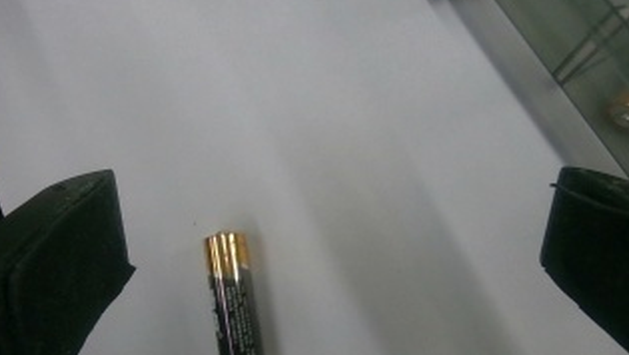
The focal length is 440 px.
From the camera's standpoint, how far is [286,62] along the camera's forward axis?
0.536 ft

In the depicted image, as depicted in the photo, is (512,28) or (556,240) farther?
(512,28)

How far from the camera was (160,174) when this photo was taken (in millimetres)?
160

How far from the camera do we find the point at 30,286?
59 mm

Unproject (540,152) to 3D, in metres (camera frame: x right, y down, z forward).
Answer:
(0.075, -0.008, 0.147)

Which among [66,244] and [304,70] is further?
[304,70]

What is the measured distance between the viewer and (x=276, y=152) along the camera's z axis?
6.17 inches

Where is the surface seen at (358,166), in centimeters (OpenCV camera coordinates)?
(1.5, -0.4, 15.3)

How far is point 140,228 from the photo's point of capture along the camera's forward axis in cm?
15.7

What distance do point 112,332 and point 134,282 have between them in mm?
19

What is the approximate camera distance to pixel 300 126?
0.518 ft

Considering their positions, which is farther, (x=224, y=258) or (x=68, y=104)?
(x=68, y=104)

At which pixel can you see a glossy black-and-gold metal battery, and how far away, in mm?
(234,310), 136 mm

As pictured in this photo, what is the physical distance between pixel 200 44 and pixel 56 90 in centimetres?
6.1

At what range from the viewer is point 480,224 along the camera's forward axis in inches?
5.70

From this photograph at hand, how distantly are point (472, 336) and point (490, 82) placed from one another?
0.086m

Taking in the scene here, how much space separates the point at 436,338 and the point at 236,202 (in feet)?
0.267

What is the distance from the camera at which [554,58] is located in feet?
0.474
